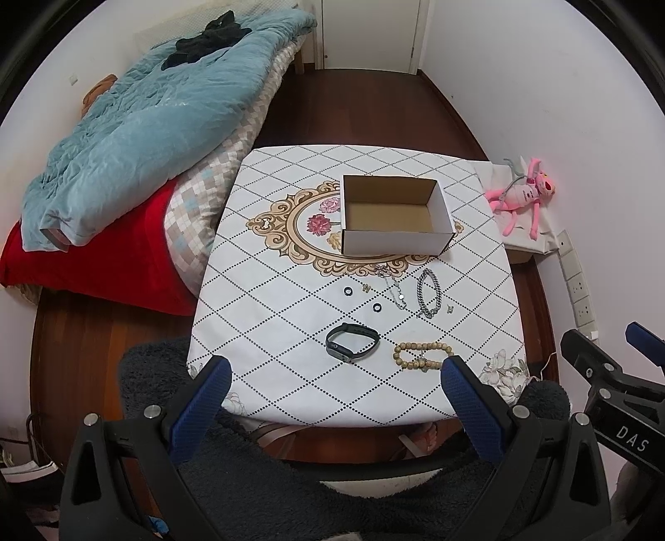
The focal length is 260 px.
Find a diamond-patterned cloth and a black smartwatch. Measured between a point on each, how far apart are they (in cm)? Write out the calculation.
Diamond-patterned cloth: at (278, 275), depth ~ 41.3 cm
Black smartwatch: at (336, 350), depth ~ 35.6 cm
Offset in the image plane ~ 14.4 cm
Depth offset = 41.3 - 35.6 = 5.7 cm
Distance = sqrt(offset in the image plane**2 + depth offset**2) = sqrt(14.4**2 + 5.7**2) = 15.5 cm
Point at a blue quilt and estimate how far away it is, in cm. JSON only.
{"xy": [146, 130], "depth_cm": 36.3}
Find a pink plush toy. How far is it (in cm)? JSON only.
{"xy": [539, 187], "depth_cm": 67.1}
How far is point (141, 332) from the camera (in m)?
0.787
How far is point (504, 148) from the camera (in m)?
0.920
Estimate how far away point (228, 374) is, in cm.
10.0
